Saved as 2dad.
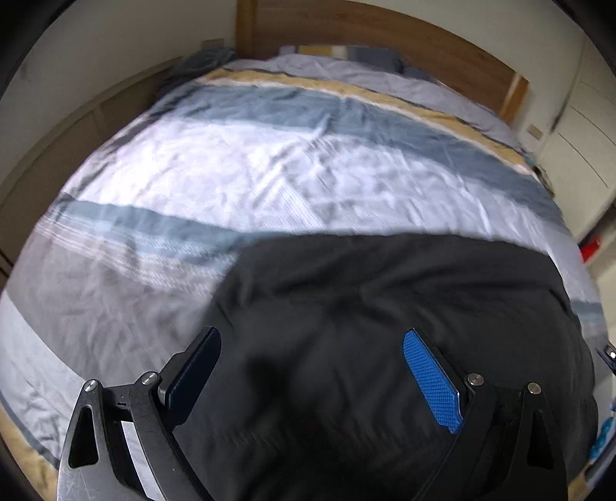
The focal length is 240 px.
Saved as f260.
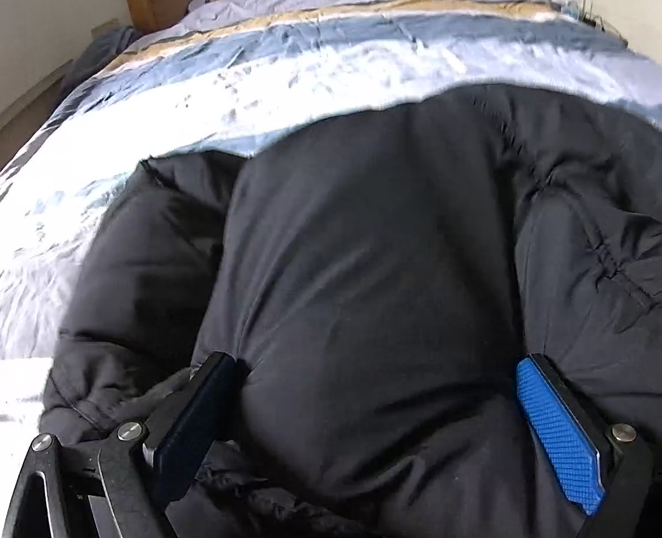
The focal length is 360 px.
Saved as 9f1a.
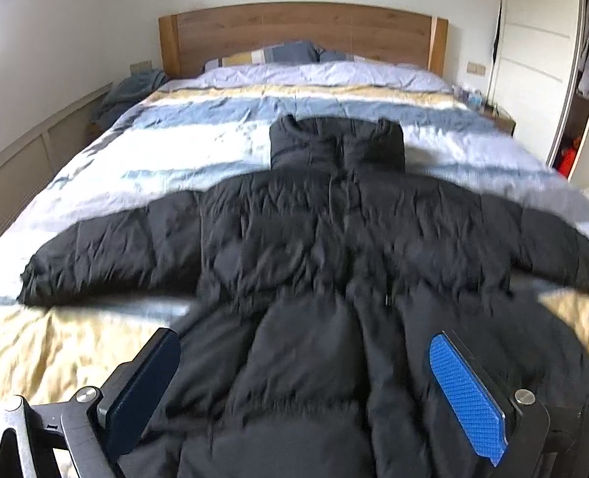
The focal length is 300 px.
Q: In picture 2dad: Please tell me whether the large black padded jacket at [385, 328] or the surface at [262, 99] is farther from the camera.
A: Out of the large black padded jacket at [385, 328] and the surface at [262, 99], the one further from the camera is the surface at [262, 99].
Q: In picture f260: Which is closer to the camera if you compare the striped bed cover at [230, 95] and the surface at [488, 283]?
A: Looking at the striped bed cover at [230, 95] and the surface at [488, 283], the camera sits closer to the surface at [488, 283].
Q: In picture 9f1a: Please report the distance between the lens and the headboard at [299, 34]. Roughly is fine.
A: The camera depth at the headboard at [299, 34] is 156 centimetres.
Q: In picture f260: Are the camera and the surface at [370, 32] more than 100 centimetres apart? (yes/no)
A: no
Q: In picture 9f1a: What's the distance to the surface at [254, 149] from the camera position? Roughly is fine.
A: In camera coordinates, the surface at [254, 149] has a depth of 77 centimetres.
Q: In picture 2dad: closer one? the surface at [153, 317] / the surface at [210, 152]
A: Of the surface at [153, 317] and the surface at [210, 152], the shallower in depth is the surface at [153, 317].
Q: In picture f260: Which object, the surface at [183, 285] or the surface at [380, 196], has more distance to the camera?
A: From the camera's viewpoint, the farther of the surface at [183, 285] and the surface at [380, 196] is the surface at [183, 285].
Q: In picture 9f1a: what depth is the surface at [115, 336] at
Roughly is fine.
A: From the lens, the surface at [115, 336] is about 34 centimetres away.
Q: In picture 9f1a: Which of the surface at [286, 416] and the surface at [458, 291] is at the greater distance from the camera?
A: In terms of distance to the camera, between the surface at [286, 416] and the surface at [458, 291] the larger belongs to the surface at [458, 291].
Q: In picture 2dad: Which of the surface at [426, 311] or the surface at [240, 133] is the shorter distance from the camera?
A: Between the surface at [426, 311] and the surface at [240, 133], the one that comes first in depth is the surface at [426, 311].
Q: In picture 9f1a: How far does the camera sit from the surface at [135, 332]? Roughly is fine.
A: In camera coordinates, the surface at [135, 332] has a depth of 35 centimetres.
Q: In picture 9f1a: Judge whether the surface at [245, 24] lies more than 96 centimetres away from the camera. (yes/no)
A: yes
